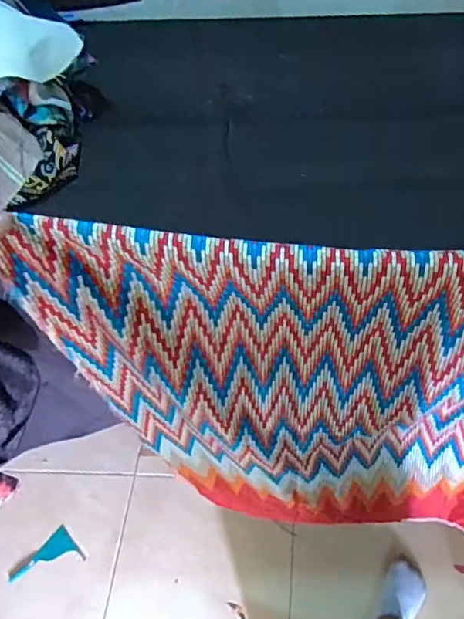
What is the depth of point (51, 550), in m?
1.18
